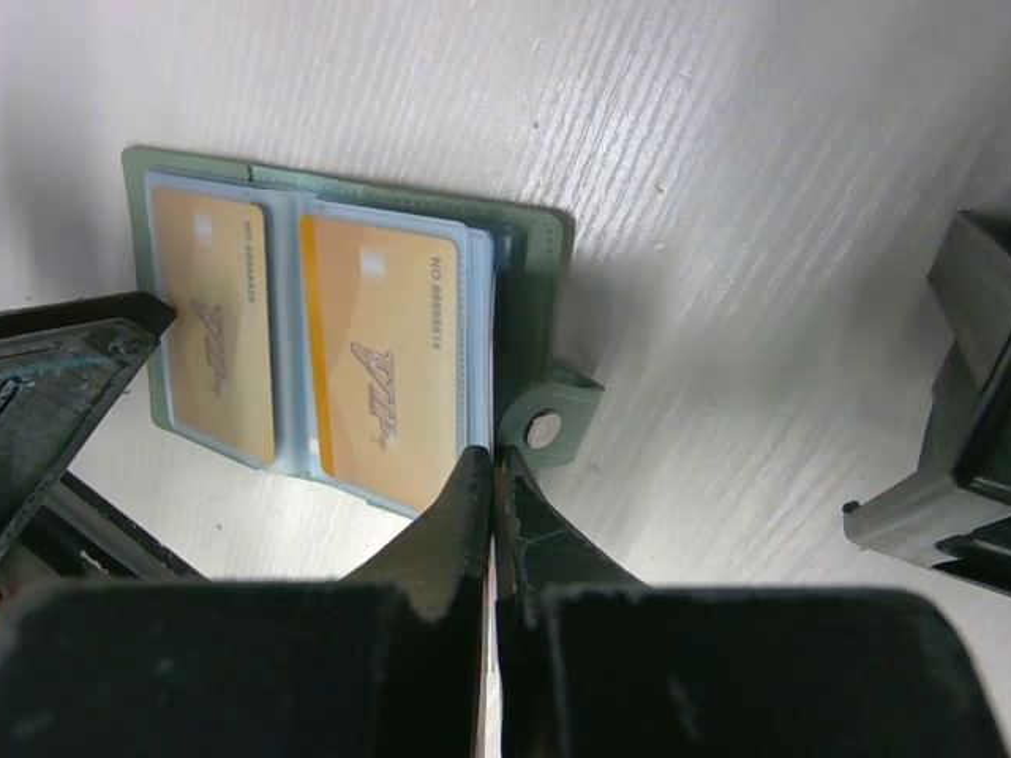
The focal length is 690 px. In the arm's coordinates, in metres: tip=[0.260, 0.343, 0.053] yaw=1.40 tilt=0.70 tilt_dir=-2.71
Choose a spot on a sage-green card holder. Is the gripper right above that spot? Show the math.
Sage-green card holder: at (545, 398)
Where the gripper would land: (546, 410)
Offset right in the picture ≈ 0.000 m
Offset up in the picture ≈ 0.002 m
Picture right, in the arm's axes = (cos(yaw), sin(yaw)) = (cos(1.40), sin(1.40)) = (0.170, 0.985)
Picture up, in the arm's axes = (-sin(yaw), cos(yaw)) = (-0.985, 0.170)
Move = offset right * picture right + offset up * picture up = 0.000 * (0.170, 0.985) + 0.002 * (-0.985, 0.170) = (-0.002, 0.000) m
Target = tip + move = (0.260, 0.343) + (-0.002, 0.000) = (0.258, 0.343) m
Distance to move = sqrt((-0.002)^2 + 0.000^2) = 0.002 m
Lined up (within 0.02 m)? 0.002 < 0.02, so yes
